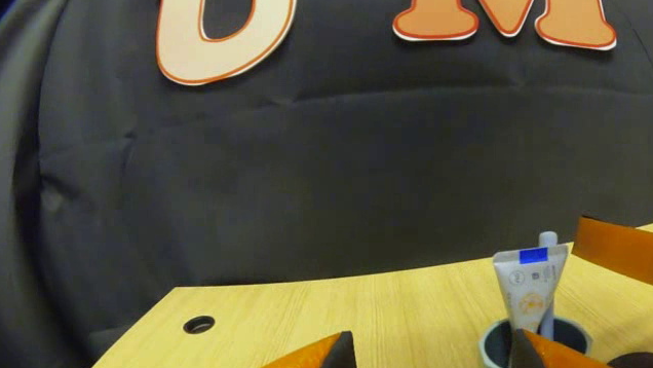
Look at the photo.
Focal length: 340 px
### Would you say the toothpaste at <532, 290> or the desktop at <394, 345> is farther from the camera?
desktop

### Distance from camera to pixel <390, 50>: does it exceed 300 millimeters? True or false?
true

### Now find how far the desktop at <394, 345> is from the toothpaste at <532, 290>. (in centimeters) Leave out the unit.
23.1

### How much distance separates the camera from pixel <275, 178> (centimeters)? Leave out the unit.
51.9

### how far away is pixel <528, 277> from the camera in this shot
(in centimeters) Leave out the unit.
16.8

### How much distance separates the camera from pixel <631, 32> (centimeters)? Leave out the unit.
34.2

